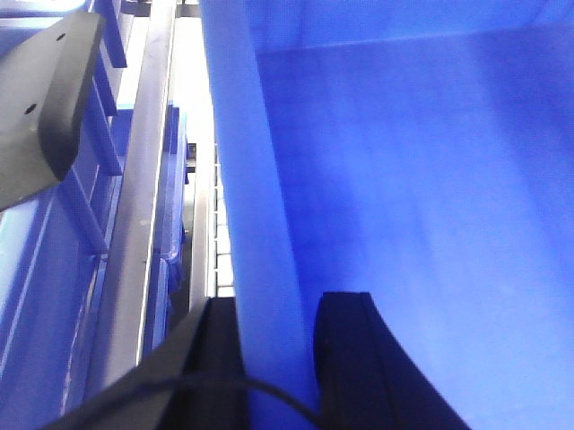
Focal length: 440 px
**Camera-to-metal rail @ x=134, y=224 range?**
Around 41 cm.

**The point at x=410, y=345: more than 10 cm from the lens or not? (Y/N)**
Y.

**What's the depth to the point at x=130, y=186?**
I'd estimate 44 cm.

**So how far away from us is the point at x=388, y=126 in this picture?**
The depth is 30 cm.

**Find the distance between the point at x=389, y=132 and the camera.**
I'd say 29 cm.

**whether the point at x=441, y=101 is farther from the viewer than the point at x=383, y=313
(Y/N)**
Y.

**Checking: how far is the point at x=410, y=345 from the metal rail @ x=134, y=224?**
Just about 27 cm.

